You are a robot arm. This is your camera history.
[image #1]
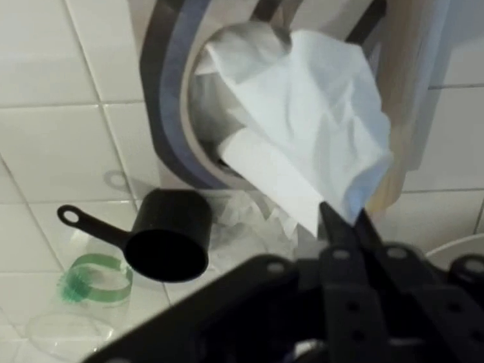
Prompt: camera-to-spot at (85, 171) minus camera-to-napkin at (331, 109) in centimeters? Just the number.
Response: 29.5

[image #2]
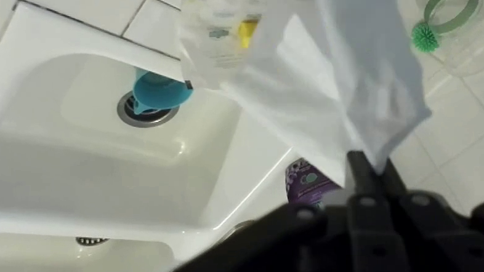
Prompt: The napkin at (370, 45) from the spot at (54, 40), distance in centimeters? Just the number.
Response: 39.2

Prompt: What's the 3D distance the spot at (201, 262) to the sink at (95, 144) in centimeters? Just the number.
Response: 83.4

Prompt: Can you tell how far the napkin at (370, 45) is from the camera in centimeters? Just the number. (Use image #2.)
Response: 16.0

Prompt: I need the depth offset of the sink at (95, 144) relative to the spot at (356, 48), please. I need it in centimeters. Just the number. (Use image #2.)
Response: 73.2

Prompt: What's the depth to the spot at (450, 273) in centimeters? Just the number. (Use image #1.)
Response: 11.9

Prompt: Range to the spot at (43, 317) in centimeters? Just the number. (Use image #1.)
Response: 62.4

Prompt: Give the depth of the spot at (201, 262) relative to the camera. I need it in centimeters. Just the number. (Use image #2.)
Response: 10.3

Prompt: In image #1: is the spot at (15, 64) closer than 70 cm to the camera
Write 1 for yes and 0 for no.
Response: 1

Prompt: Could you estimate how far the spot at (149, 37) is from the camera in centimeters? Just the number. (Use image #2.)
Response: 49.4

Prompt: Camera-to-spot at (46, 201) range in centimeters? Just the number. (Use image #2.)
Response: 80.5

